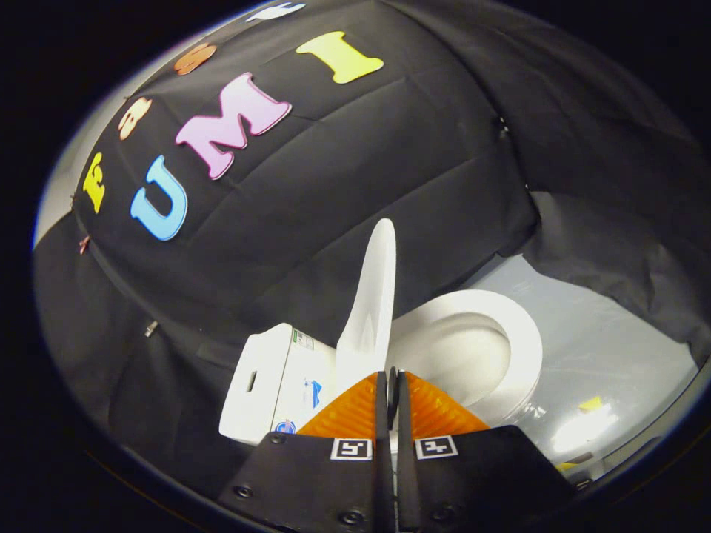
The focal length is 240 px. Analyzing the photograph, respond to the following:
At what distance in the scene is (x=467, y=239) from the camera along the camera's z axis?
0.918 meters

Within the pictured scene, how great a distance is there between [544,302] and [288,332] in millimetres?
969

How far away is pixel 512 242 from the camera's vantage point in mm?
979

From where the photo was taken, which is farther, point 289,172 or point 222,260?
point 222,260

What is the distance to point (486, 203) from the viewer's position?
82.4 centimetres

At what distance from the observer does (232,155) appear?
642 millimetres

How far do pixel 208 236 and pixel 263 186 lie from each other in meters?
0.323

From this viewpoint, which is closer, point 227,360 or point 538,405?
point 538,405

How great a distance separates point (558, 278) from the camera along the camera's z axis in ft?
2.523

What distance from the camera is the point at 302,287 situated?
0.980 m

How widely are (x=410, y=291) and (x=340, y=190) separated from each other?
1.941 ft

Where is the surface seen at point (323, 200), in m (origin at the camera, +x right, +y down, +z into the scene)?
(-0.114, -0.255, 0.774)

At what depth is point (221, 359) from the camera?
3.904 ft

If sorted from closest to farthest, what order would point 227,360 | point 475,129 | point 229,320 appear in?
point 475,129 → point 229,320 → point 227,360

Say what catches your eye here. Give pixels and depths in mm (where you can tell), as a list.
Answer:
- white tank [272,381]: 456 mm
- uncovered oval seat [512,333]
- pale glossy floor [598,355]
- black cloth wall [391,170]: 730 mm

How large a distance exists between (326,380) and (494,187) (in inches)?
38.44

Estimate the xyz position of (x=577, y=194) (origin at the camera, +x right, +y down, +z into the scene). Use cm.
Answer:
(74.9, -30.1, 50.9)

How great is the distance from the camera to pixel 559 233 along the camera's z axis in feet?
2.424
